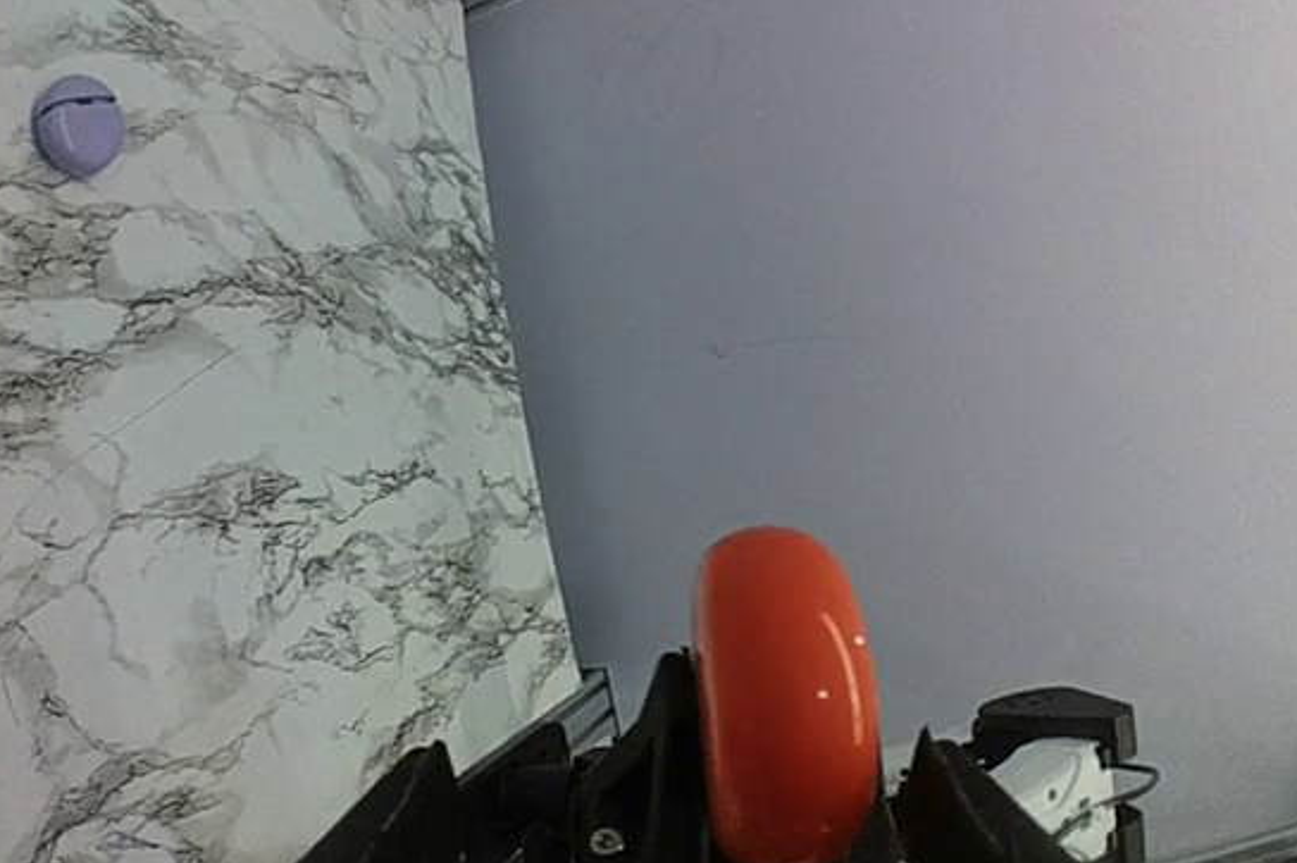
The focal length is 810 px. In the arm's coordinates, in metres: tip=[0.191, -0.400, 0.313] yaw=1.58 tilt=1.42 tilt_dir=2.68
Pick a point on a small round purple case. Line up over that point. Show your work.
Small round purple case: pixel (77, 122)
Going straight down, the gripper lands at: (682, 790)
Offset right in the picture ≈ -0.045 m
Offset up in the picture ≈ 0.262 m
Picture right, in the arm's axes = (cos(yaw), sin(yaw)) = (cos(1.58), sin(1.58)) = (-0.009, 1.000)
Picture up, in the arm's axes = (-sin(yaw), cos(yaw)) = (-1.000, -0.009)
Move = offset right × picture right + offset up × picture up = -0.045 × (-0.009, 1.000) + 0.262 × (-1.000, -0.009) = (-0.262, -0.047) m
Goal = tip + move = (0.191, -0.400) + (-0.262, -0.047) = (-0.071, -0.447) m
Distance to move = √((-0.262)² + (-0.047)²) = 0.266 m
Lined up before moving (within 0.02 m)? 0.266 ≥ 0.02, so no
